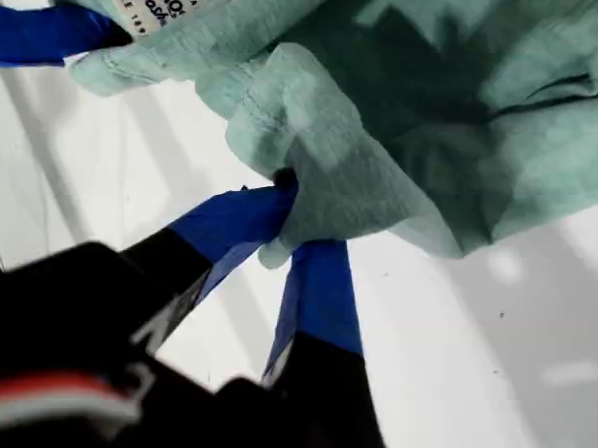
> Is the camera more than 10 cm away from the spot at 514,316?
yes
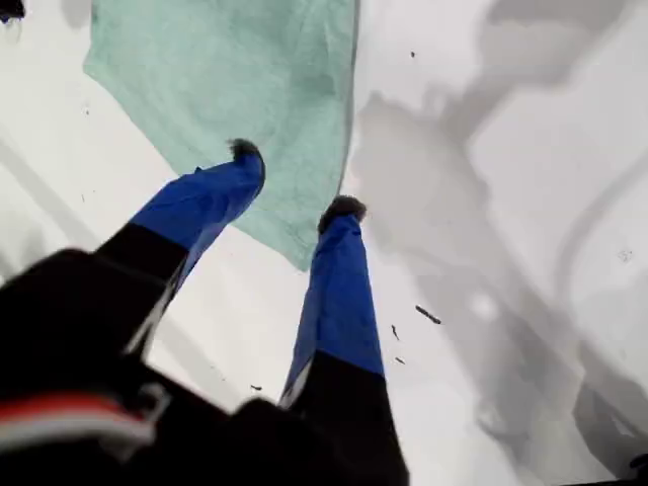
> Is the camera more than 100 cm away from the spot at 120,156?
no
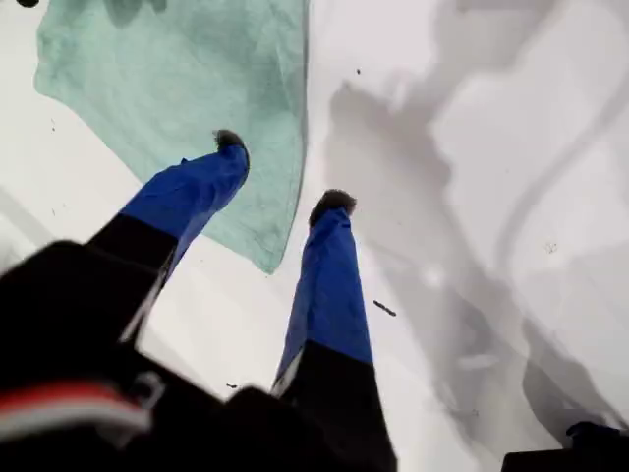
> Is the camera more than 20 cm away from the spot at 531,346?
yes
